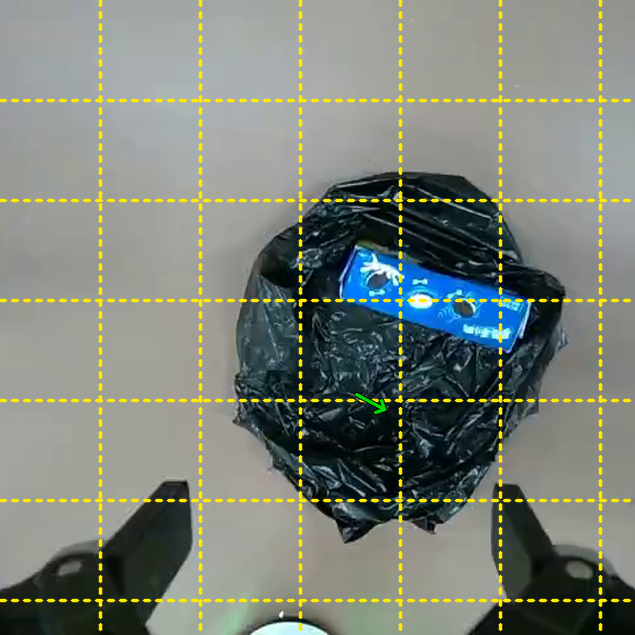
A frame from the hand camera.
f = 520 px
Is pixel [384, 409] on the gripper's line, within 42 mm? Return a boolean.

false

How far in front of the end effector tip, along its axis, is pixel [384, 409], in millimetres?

412 mm

